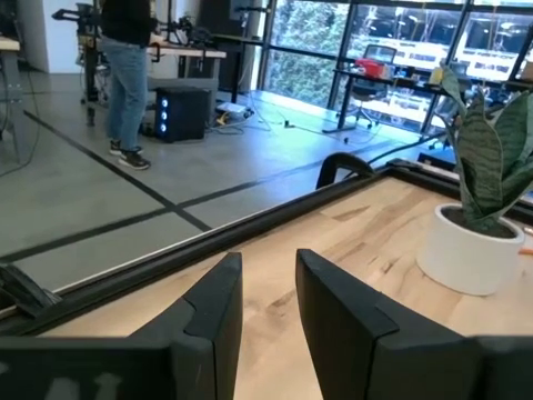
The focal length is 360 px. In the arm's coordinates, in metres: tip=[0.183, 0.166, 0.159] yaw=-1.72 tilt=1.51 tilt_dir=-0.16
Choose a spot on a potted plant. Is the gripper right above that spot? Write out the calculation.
Potted plant: at (469, 255)
Going straight down, the gripper lands: below the picture
Error right in the picture ≈ 0.273 m
Error up in the picture ≈ 0.252 m
Picture right, in the arm's axes = (cos(yaw), sin(yaw)) = (cos(-1.72), sin(-1.72)) = (-0.149, -0.989)
Picture up, in the arm's axes = (-sin(yaw), cos(yaw)) = (0.989, -0.149)
Move = error right × picture right + error up × picture up = 0.273 × (-0.149, -0.989) + 0.252 × (0.989, -0.149) = (0.209, -0.308) m
Target = tip + move = (0.183, 0.166) + (0.209, -0.308) = (0.392, -0.142) m
Length of the move = √(0.209² + (-0.308)²) = 0.372 m
Lined up (within 0.02 m)? 0.372 ≥ 0.02, so no
